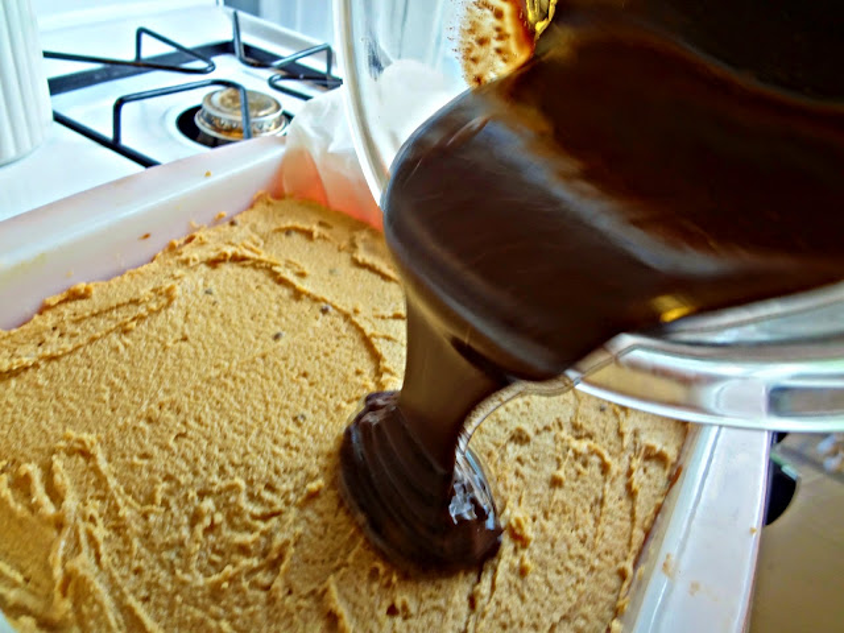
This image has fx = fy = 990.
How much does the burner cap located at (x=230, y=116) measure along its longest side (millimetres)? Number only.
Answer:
74
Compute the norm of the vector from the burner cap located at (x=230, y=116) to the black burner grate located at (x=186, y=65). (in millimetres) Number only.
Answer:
123
